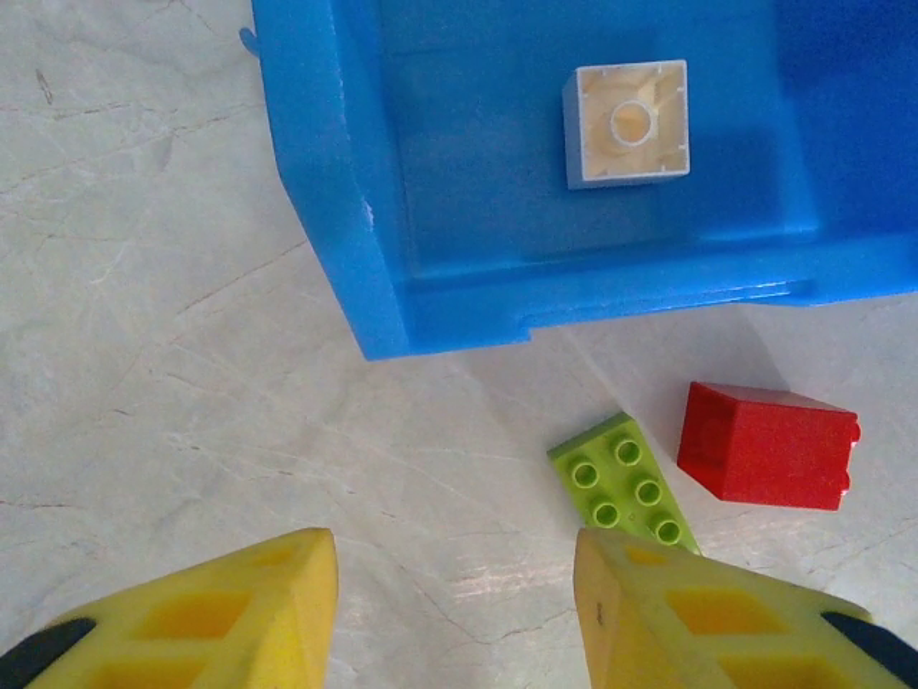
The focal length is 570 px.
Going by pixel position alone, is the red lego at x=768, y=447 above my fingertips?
yes

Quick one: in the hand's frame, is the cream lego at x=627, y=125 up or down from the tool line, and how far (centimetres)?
up: 5.9 centimetres

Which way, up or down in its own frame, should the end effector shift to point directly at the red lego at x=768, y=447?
down

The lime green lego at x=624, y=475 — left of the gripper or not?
no

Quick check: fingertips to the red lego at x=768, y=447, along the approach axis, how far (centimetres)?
7.1 centimetres

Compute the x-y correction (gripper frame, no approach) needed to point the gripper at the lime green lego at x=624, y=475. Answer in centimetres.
right: 5.8 centimetres, down: 5.1 centimetres

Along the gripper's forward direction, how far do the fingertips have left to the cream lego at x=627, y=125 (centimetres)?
10.5 centimetres

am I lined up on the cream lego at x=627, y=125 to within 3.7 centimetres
no

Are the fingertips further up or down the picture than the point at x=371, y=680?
up

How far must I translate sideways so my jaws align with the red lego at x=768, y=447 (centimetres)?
right: 9.5 centimetres

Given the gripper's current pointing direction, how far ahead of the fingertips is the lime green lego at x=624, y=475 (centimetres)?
8.4 centimetres

